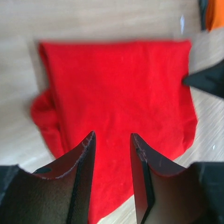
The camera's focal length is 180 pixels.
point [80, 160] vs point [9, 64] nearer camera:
Point [80, 160].
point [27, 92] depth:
17.2 centimetres.
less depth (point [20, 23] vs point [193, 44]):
Point [20, 23].
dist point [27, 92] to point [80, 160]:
11.3 centimetres.
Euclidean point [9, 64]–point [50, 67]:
3.3 centimetres.
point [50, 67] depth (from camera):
16.9 centimetres.
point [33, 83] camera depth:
17.4 centimetres.
